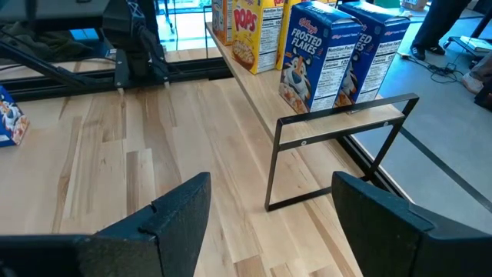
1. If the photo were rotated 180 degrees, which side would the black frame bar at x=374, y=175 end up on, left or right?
Left.
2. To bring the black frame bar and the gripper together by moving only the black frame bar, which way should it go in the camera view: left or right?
Left.
